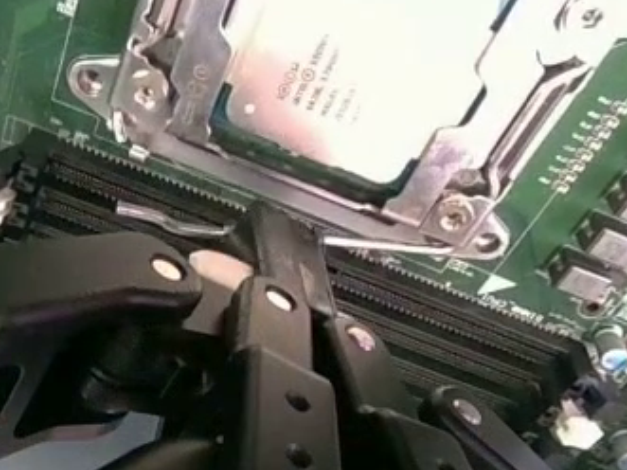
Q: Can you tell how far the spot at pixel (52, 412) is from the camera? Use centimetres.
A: ~9.9 centimetres.
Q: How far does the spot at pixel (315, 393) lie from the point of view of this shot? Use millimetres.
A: ~96 millimetres.
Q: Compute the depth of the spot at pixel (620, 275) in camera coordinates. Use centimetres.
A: ~18.1 centimetres.
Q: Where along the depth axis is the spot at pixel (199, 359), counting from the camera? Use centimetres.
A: ~11.0 centimetres.
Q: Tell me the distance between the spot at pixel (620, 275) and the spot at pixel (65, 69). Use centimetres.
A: ~13.3 centimetres.
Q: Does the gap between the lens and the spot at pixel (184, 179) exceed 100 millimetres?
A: Yes.
